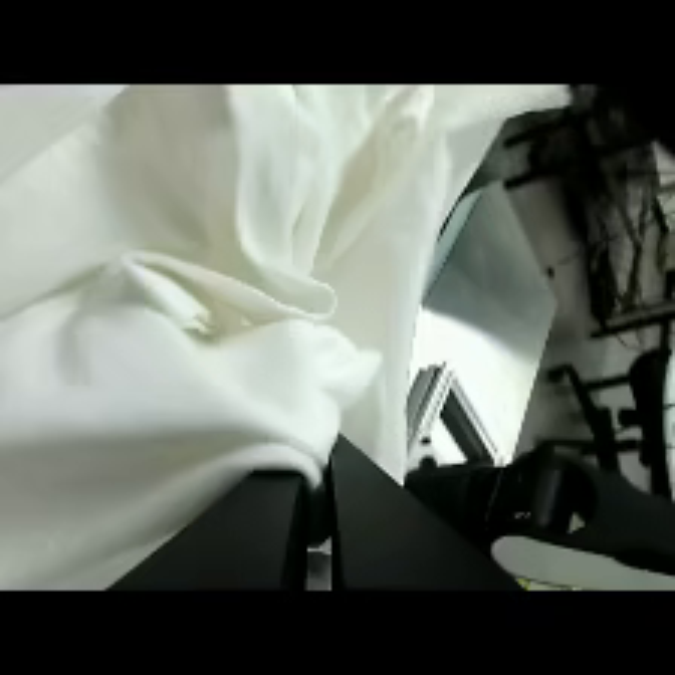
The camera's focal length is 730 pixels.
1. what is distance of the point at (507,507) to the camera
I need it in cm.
55.7 centimetres from the camera.
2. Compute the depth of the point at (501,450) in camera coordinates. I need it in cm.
It's roughly 84.1 centimetres from the lens.
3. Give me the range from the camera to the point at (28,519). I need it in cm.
12.0 centimetres or so.
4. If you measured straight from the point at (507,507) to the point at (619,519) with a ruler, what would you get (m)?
Approximately 0.079 metres.
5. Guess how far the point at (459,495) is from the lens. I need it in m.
The camera is 0.594 metres from the point at (459,495).
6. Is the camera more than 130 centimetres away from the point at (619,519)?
nope
